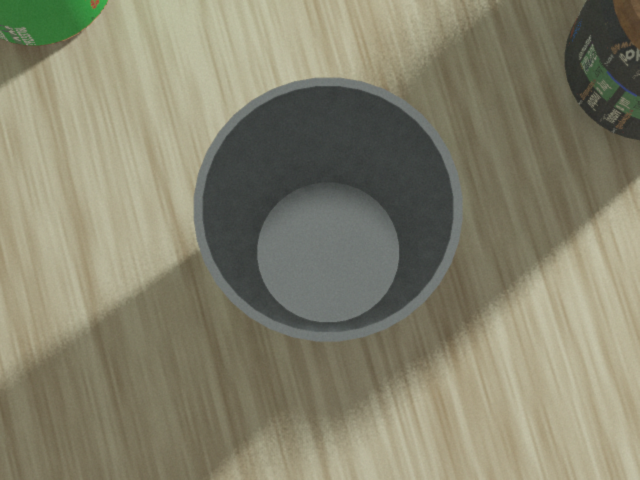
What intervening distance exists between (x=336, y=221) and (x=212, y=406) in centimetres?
8.9

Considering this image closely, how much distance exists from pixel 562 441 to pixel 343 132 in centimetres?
15.2

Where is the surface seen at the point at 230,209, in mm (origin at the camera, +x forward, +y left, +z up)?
(481, 33, 11)

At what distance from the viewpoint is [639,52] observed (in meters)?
0.462

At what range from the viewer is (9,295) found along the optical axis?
1.747 feet

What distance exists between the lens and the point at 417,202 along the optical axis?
48.9 cm

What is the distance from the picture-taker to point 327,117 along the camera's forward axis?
1.553 feet

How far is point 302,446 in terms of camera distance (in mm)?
521

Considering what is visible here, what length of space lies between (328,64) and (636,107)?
128 mm

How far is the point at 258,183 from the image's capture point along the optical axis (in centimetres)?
50.1

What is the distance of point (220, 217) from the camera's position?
1.533 feet

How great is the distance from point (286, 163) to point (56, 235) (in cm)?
10.3

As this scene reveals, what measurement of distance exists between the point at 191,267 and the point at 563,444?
0.164 meters

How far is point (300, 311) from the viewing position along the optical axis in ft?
1.727

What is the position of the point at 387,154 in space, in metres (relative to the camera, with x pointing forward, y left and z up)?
(0.487, -0.025, 0.032)

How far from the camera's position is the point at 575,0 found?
552 mm

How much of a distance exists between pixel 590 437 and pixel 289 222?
0.481ft

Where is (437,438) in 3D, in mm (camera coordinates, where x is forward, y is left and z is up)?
(521, -46, -78)
